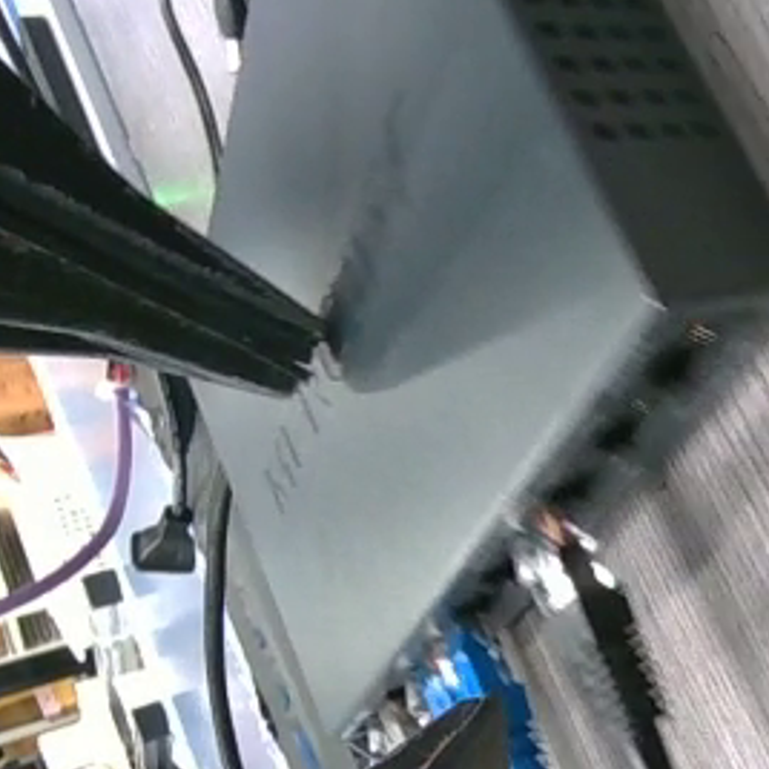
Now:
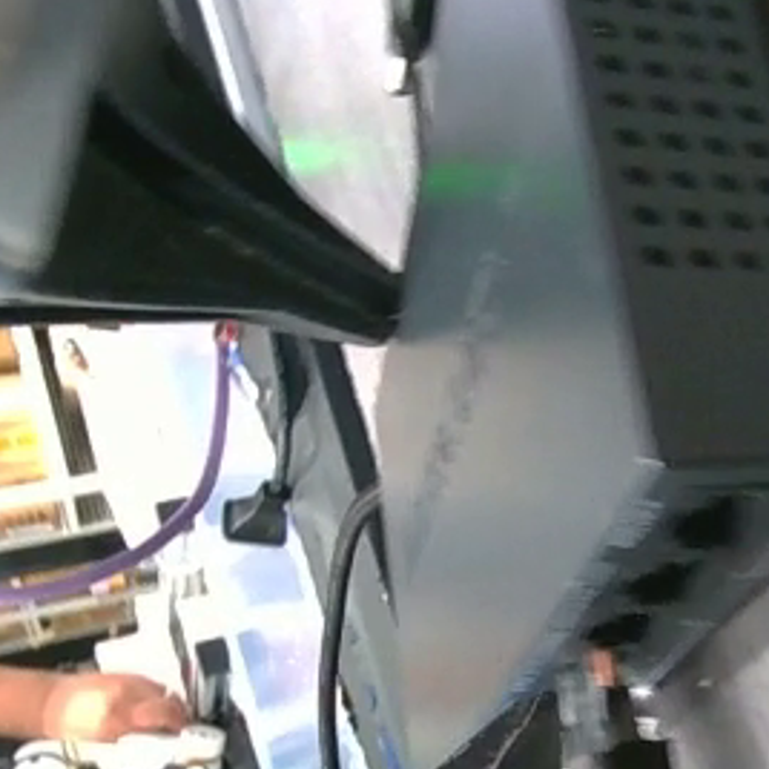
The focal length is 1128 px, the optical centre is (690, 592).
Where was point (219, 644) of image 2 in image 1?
[156, 708]
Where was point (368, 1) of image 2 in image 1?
[196, 19]
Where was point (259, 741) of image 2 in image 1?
out of view
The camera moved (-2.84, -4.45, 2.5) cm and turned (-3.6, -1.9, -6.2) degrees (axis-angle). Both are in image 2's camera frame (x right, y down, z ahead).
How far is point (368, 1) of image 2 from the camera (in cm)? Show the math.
Same point in image 1: (196, 19)
Lens distortion: too large to triangulate
Depth by eye ≈ 27.7 cm
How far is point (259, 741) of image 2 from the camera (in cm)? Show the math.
Same point in image 1: out of view, so can't triangulate
Depth by eye ≈ 79.4 cm
